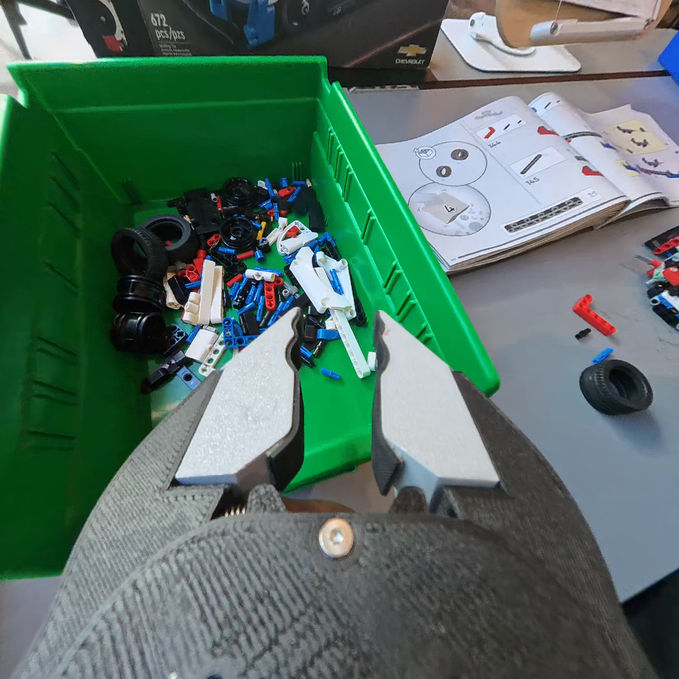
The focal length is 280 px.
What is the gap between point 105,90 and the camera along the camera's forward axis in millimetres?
202

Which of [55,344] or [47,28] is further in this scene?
[47,28]

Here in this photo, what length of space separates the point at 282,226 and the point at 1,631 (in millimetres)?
315

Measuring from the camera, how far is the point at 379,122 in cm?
37.2

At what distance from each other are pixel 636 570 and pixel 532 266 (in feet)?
0.846

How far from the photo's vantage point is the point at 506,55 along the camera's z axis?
1.601 feet

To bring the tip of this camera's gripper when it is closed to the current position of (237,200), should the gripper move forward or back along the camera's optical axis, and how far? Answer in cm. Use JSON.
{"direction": "forward", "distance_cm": 11.9}

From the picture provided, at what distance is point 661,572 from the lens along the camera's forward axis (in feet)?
0.644

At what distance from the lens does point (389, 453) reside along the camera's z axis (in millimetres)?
70

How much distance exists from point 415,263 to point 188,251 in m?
0.189

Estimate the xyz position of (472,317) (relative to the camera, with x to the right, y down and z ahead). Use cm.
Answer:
(12.4, -2.0, 26.6)

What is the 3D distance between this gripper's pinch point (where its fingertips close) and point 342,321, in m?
0.080

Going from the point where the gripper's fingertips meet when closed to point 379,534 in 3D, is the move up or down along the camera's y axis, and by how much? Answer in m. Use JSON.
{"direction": "down", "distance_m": 0.049}

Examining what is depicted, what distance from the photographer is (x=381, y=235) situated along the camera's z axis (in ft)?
0.635

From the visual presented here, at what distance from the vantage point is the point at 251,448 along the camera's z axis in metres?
0.069

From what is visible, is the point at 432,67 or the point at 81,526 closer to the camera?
the point at 81,526

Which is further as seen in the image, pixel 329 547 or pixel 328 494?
pixel 328 494

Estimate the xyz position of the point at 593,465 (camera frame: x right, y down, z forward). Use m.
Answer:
(0.198, 0.098, 0.222)

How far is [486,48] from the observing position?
1.604 ft

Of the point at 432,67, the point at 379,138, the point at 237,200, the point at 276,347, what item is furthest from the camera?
the point at 432,67

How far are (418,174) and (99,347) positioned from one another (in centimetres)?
34.2

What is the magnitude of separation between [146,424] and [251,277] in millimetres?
134

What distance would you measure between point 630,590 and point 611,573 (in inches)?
0.52

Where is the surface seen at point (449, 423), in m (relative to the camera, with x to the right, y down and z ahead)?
(0.029, 0.022, 0.076)

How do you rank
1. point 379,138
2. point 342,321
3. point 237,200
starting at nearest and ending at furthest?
point 342,321 → point 237,200 → point 379,138

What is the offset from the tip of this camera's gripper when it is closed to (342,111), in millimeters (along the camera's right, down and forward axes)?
(3, -152, 57)

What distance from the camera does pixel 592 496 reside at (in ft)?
0.697
